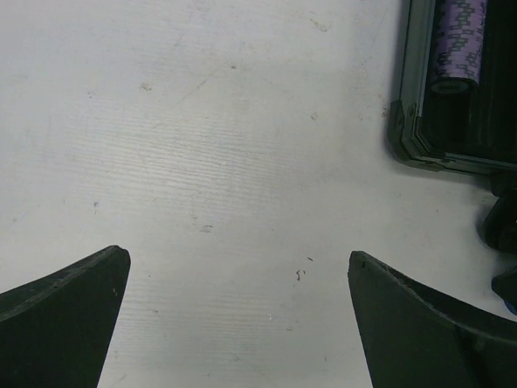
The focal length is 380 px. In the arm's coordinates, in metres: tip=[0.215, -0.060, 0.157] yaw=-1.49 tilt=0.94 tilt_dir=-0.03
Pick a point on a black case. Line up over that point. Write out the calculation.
Black case: pixel (460, 131)
Going straight down, the gripper lands at: (216, 243)
Error right in the image ≈ 0.194 m
Error up in the image ≈ 0.091 m
Image right, in the arm's axes = (cos(yaw), sin(yaw)) = (cos(-1.49), sin(-1.49)) = (0.081, -0.997)
Image up, in the arm's axes = (-sin(yaw), cos(yaw)) = (0.997, 0.081)
Move = error right * image right + error up * image up = 0.194 * (0.081, -0.997) + 0.091 * (0.997, 0.081) = (0.106, -0.186) m
Goal = tip + move = (0.215, -0.060) + (0.106, -0.186) = (0.321, -0.246) m
Distance to move = sqrt(0.106^2 + (-0.186)^2) = 0.214 m
Lined up before the move (within 0.02 m)? 0.214 >= 0.02, so no
